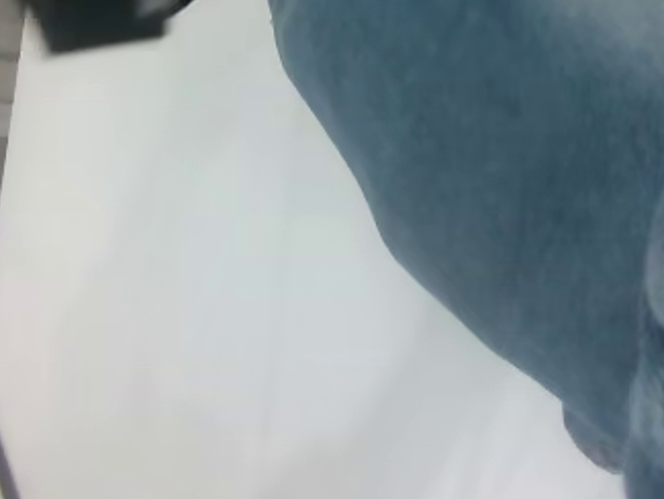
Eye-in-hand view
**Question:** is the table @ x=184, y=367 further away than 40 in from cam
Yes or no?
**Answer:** No

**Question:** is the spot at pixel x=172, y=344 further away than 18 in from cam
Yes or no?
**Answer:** Yes

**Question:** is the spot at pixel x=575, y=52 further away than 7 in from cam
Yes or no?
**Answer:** Yes

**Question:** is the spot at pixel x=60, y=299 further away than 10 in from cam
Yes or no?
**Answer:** Yes

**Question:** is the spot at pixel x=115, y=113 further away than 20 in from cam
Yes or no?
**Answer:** Yes

